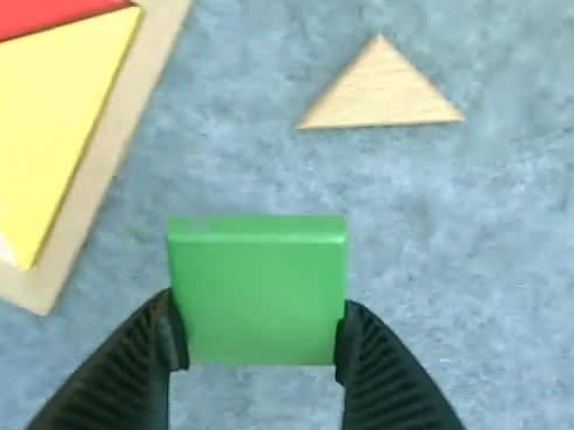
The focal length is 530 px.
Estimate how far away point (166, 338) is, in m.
0.107
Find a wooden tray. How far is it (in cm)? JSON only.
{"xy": [154, 49], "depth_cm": 14.1}
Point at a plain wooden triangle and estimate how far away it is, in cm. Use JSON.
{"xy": [379, 90], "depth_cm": 14.3}
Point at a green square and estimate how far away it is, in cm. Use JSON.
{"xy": [256, 285], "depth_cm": 11.2}
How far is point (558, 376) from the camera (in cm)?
19.5
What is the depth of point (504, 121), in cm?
15.6
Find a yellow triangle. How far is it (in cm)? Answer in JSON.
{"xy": [28, 121], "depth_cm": 15.0}
